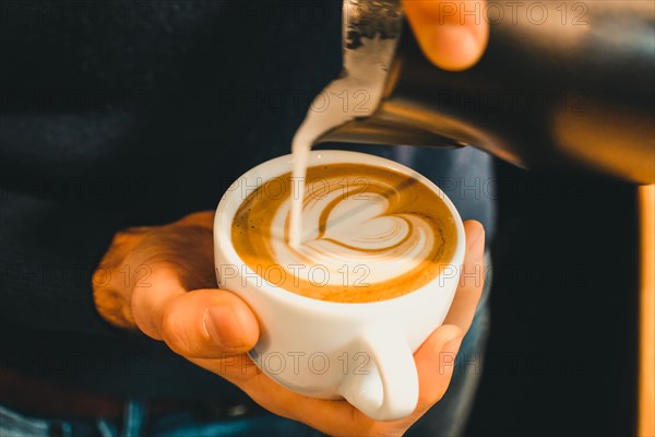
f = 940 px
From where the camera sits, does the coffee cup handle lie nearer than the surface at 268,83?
Yes
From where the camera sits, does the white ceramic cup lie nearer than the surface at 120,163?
Yes
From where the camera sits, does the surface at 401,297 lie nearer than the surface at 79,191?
Yes
